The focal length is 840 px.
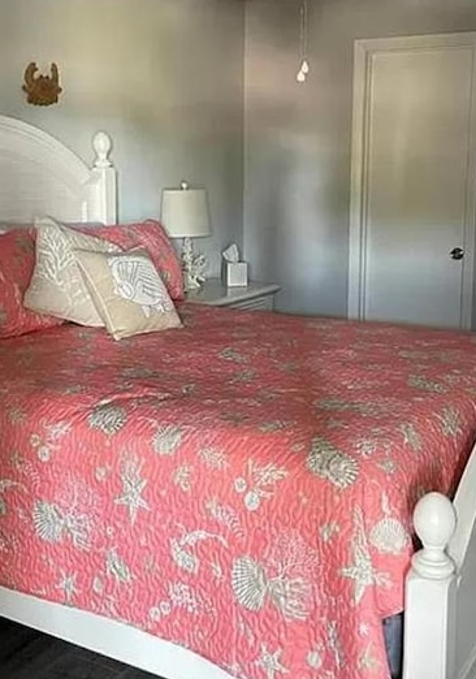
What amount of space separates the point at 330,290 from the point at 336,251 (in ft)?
0.77

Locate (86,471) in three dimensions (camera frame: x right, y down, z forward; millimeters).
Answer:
(-363, 314, 2060)

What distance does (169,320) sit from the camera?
311cm

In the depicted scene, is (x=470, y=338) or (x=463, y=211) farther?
(x=463, y=211)

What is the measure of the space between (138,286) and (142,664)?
1370 millimetres

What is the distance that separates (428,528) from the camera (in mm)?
1624

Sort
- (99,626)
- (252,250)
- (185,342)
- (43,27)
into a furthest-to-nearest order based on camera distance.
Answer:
1. (252,250)
2. (43,27)
3. (185,342)
4. (99,626)

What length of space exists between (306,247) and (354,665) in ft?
11.2

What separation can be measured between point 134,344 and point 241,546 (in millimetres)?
1136

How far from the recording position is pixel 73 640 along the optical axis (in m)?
2.23

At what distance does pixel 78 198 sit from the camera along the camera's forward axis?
3.75 metres

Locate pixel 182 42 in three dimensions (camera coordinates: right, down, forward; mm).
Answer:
(-295, -1582, 4344)

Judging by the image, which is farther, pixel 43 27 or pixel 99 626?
pixel 43 27

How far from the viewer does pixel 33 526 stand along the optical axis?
7.20 feet

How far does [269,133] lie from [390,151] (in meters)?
0.78

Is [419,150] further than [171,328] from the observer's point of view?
Yes

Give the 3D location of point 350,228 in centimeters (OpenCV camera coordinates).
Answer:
(65, -64, 475)

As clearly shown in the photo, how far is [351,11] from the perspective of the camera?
4465 millimetres

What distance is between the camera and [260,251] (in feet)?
16.7

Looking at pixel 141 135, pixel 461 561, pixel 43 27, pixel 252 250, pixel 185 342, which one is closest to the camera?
pixel 461 561

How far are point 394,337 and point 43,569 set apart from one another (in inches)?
55.0

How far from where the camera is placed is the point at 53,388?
2266mm

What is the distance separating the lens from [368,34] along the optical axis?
4.43m
